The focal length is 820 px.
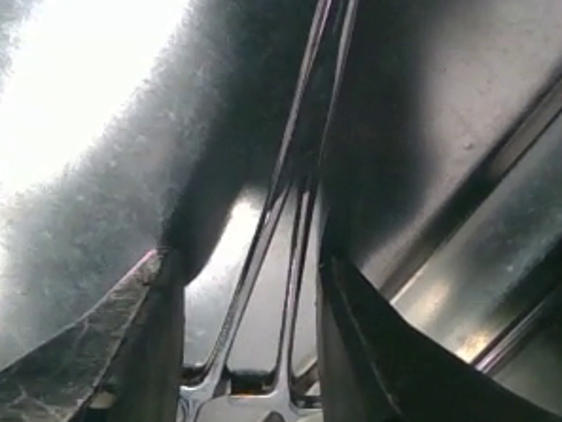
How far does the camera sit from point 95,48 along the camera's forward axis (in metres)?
0.135

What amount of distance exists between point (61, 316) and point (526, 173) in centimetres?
9.5

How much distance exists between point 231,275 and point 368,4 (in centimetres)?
5.9

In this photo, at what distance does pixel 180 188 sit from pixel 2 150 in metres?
0.033

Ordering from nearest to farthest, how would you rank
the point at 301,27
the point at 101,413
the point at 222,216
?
1. the point at 101,413
2. the point at 301,27
3. the point at 222,216

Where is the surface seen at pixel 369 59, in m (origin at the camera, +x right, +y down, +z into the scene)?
(0.015, -0.025, 0.134)

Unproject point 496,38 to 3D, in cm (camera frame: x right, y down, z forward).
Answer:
(3.5, -2.8, 13.1)

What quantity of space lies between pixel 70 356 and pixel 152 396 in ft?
0.047

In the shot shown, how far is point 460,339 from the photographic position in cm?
16.4

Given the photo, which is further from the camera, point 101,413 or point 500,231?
point 500,231

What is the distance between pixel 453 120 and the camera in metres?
0.139

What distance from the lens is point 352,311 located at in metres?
0.113

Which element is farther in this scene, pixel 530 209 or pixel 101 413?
pixel 530 209

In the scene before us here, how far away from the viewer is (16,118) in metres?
0.143

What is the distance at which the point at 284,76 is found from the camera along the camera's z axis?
136mm

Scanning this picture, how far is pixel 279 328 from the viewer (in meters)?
0.165

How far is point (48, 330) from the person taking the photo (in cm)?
17.0

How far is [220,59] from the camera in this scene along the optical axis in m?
0.135

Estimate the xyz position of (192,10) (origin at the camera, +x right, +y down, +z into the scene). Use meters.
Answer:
(-0.014, -0.033, 0.131)

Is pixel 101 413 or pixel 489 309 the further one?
pixel 489 309

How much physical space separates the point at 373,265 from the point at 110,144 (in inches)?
2.13

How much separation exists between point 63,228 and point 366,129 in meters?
0.061

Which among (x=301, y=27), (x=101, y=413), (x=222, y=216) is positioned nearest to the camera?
(x=101, y=413)
